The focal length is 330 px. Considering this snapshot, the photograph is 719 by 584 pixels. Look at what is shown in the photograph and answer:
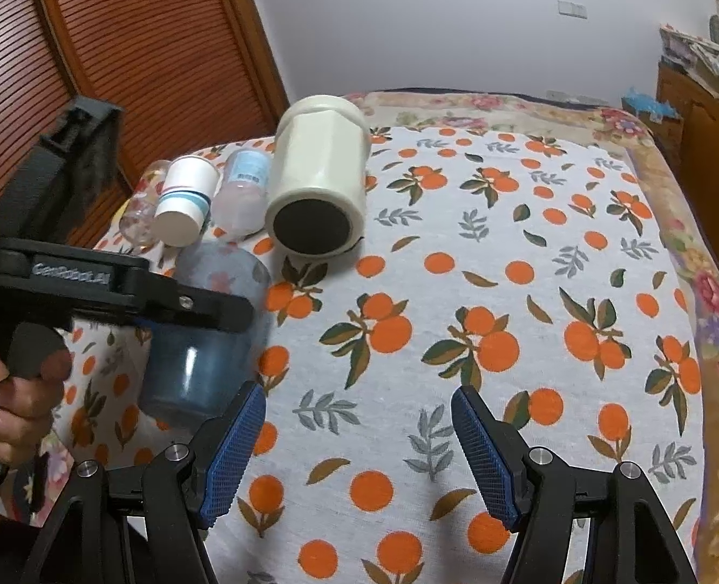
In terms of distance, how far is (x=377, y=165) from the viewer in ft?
1.076

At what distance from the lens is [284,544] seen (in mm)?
128

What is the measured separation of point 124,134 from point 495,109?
1.223 meters

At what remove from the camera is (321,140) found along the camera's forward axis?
0.744 feet

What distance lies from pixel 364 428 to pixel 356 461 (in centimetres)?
1.8

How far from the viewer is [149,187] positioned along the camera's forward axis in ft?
1.062

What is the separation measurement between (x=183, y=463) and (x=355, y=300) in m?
0.162

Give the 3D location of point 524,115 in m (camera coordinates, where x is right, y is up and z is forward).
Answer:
(0.583, 0.630, 0.954)

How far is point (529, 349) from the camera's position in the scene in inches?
6.72

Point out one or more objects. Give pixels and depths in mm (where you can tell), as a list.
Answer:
- clear plastic cup [242,189]
- glass [143,208]
- blue cup [204,342]: 158 mm
- striped paper cup [185,202]: 284 mm
- large cream jar [318,196]: 201 mm
- orange-print tablecloth [475,294]: 203 mm

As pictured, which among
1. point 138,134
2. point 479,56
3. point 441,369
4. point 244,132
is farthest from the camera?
point 479,56

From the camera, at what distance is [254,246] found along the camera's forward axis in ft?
0.925

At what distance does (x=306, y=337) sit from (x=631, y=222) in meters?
0.284

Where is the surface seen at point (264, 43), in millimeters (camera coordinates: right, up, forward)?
(-646, 1709, 1742)

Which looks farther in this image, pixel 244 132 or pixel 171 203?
pixel 244 132

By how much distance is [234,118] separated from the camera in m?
1.085

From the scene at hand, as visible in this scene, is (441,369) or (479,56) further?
(479,56)

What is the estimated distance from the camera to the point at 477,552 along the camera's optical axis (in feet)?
0.360
